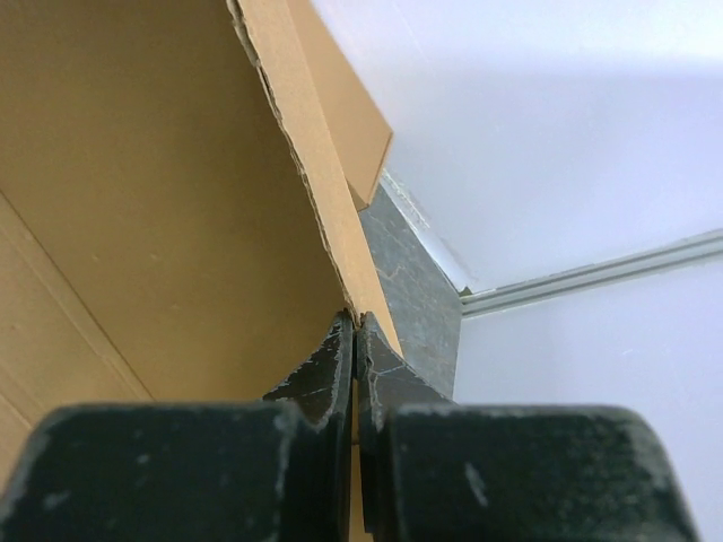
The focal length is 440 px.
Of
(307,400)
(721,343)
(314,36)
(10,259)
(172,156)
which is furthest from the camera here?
(721,343)

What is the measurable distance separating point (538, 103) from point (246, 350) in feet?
1.78

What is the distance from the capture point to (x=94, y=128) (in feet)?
0.59

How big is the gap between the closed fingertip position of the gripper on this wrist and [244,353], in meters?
0.09

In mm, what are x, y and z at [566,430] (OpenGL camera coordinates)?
(16, -12, -34)

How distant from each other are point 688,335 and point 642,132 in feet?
0.94

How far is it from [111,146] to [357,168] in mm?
370

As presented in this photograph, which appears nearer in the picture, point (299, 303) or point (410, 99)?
point (299, 303)

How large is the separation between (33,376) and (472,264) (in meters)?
0.72

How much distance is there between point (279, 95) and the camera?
11.1cm

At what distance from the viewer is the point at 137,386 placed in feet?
0.82

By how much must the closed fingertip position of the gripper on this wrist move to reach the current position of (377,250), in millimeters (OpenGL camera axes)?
(26, 49, -494)

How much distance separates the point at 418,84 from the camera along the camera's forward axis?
599 millimetres

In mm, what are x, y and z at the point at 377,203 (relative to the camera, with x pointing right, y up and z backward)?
(26, 106, -682)

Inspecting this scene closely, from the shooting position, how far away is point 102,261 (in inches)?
8.39

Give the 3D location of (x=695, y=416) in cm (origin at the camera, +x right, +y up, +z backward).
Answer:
(40.6, -17.5, -53.1)

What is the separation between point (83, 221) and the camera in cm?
20.4

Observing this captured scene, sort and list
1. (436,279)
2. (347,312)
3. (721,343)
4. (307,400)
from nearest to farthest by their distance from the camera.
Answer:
(307,400) < (347,312) < (721,343) < (436,279)

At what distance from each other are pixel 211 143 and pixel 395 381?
0.13 m

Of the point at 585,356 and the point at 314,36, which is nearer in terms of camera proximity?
the point at 314,36

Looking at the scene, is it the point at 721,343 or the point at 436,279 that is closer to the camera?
the point at 721,343

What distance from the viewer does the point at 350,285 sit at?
0.436ft

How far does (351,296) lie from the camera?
0.13 meters

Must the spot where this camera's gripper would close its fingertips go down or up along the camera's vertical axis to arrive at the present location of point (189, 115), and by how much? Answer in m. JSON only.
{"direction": "up", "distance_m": 0.077}

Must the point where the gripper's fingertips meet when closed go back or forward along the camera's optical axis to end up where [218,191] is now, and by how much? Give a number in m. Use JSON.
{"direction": "forward", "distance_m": 0.031}

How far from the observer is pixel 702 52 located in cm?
50.7

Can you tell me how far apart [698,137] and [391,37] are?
1.392 ft
